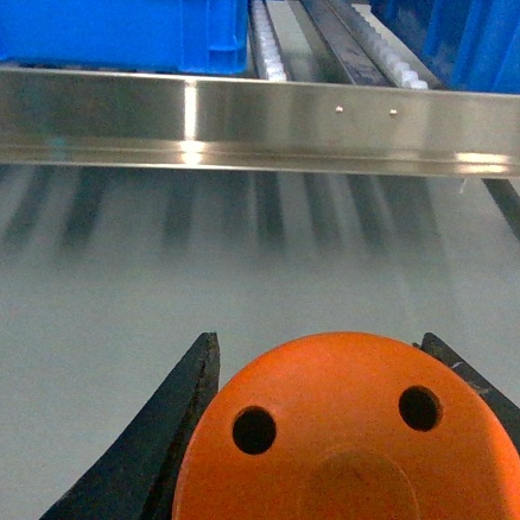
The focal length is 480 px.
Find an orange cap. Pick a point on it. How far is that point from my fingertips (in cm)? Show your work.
Where the fingertips would meet: at (311, 354), depth ≈ 10.1 cm
Orange cap: at (344, 424), depth ≈ 6.4 cm
Ahead = object depth - fingertip depth = 6.4 - 10.1 = -3.7 cm
Right of the fingertips ≈ 0.1 cm
Down from the fingertips ≈ 0.1 cm
Total distance = sqrt(ahead^2 + right^2 + down^2) = sqrt((-3.7)^2 + 0.1^2 + 0.1^2) = 3.7 cm
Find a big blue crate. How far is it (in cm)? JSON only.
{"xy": [151, 10], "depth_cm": 49.0}
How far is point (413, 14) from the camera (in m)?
0.693
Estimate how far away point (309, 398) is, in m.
0.066
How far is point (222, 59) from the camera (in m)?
0.525
